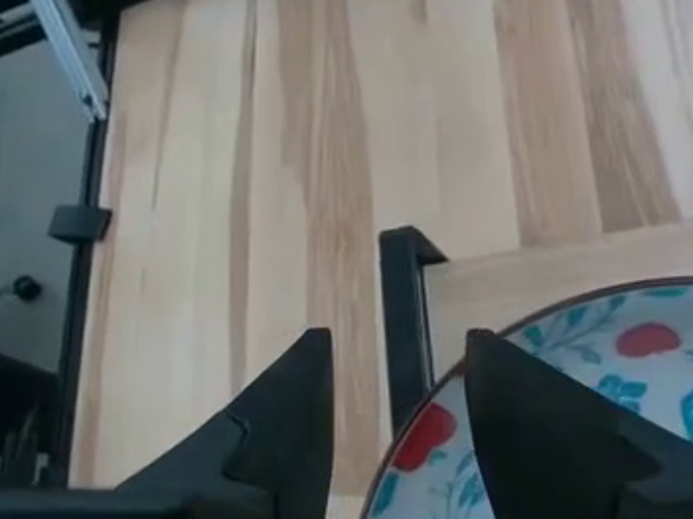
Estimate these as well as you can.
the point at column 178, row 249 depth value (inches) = 18.0
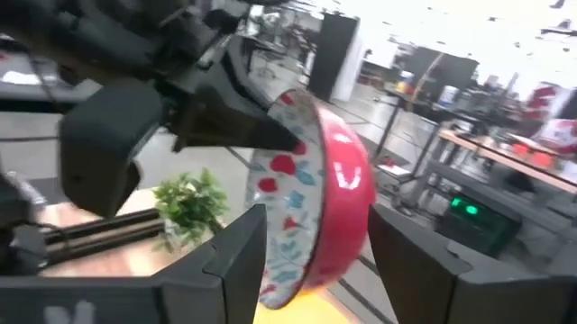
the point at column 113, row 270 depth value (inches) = 21.1
